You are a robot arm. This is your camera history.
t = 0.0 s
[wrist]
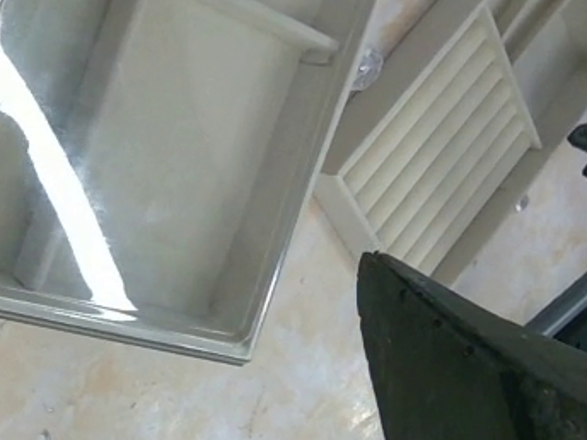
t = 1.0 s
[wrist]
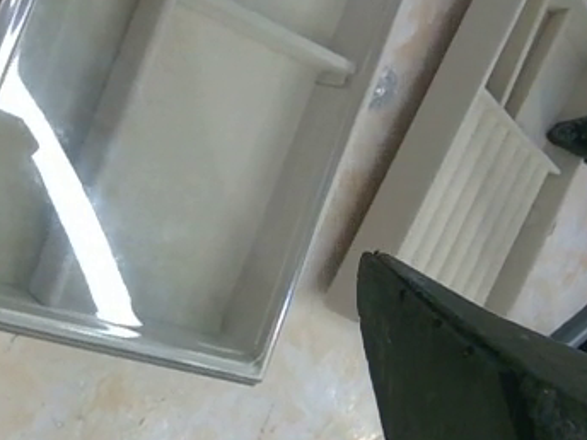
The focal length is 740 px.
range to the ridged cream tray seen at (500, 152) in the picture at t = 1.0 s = 48.0 centimetres.
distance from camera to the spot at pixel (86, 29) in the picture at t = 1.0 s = 21.1 centimetres.
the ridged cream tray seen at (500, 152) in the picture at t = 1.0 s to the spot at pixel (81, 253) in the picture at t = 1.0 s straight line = 32.5 centimetres.
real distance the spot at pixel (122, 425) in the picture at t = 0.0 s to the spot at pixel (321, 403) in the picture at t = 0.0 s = 14.2 centimetres.
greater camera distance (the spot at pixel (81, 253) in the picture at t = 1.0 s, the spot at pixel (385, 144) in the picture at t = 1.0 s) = The spot at pixel (385, 144) in the picture at t = 1.0 s.
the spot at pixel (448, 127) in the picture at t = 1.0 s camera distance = 43.3 centimetres.
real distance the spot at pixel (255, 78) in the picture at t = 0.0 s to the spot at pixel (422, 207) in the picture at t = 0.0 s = 23.8 centimetres.
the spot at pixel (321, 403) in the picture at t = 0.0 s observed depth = 46.5 centimetres.
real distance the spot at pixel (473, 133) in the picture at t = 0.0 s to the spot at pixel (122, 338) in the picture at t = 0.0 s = 32.9 centimetres.
